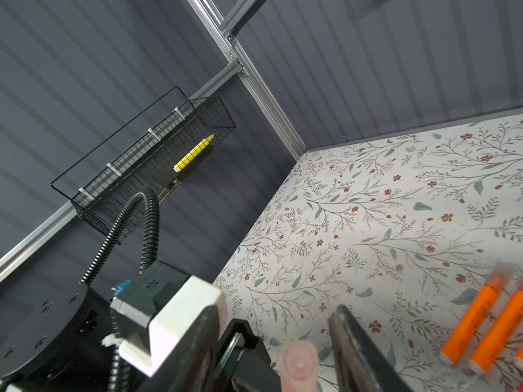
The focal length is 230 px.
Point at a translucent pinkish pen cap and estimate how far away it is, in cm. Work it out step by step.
Location: (298, 375)
Opposite edges: (279, 369), (316, 369)
Apparent span = 316 - 279 = 37 px
Physical span ≈ 1.6 cm
Distance = focal length * physical span / apparent span = 230 * 1.6 / 37 = 9.9 cm
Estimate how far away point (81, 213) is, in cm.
43.2
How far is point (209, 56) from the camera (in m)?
0.723
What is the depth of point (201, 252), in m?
0.696
